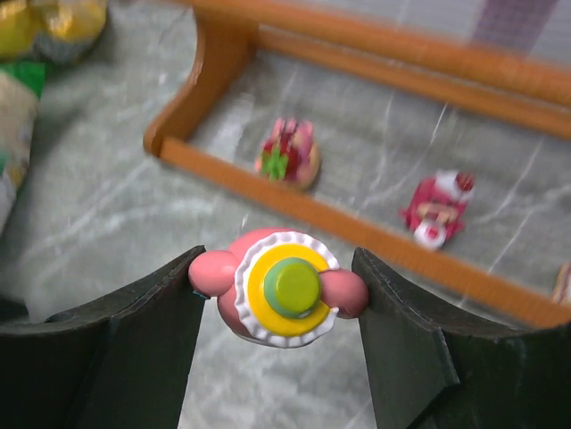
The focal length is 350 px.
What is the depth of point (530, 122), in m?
0.320
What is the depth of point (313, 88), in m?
0.372
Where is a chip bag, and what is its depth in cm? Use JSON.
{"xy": [54, 30], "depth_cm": 36.5}
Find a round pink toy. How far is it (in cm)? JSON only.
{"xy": [282, 290], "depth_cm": 9.5}
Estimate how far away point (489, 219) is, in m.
0.287
